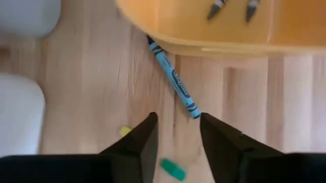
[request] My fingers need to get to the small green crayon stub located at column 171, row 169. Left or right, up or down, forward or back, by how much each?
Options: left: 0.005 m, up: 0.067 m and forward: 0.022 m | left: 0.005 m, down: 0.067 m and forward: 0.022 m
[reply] left: 0.005 m, down: 0.067 m and forward: 0.022 m
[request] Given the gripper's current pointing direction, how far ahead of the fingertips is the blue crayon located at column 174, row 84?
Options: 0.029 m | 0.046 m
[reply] 0.046 m
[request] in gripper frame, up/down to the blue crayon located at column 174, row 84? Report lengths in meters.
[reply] Up: 0.009 m
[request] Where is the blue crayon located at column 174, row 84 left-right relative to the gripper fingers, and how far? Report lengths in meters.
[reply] Left: 0.003 m
